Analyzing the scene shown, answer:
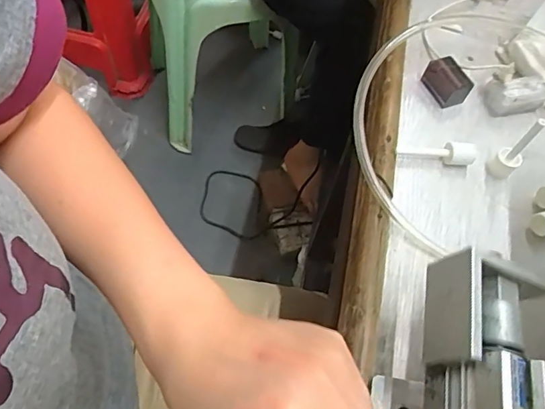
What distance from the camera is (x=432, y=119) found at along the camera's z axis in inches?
17.17

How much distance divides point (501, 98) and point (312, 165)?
66.1 centimetres

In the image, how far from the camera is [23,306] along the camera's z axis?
0.188m

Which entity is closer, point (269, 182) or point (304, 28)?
point (304, 28)

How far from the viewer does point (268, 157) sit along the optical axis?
126.2 cm

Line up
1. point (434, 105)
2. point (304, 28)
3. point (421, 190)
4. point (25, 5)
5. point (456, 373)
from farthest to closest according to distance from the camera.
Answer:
point (304, 28) > point (434, 105) > point (421, 190) > point (456, 373) > point (25, 5)

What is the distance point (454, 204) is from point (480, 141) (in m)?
0.067

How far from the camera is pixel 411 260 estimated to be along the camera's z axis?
363mm

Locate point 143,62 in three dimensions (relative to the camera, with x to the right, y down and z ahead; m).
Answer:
(-0.346, -0.381, 1.292)

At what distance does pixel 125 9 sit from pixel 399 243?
3.430 feet

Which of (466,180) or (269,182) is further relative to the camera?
(269,182)

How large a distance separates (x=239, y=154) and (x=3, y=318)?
1.127m

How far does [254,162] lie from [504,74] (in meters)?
0.870

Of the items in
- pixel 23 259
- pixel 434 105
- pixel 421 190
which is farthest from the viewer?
pixel 434 105

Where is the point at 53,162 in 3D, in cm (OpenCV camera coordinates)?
(-12.2, -2.3, 26.8)

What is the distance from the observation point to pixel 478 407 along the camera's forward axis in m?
0.234

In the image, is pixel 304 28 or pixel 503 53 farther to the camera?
pixel 304 28

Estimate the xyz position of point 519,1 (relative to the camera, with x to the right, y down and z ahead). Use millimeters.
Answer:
(268, -220, 537)

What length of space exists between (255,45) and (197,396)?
1382mm

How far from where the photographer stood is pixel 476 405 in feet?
0.775

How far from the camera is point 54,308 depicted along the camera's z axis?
8.03 inches

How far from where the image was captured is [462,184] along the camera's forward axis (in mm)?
408

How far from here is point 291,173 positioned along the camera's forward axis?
1.120 meters
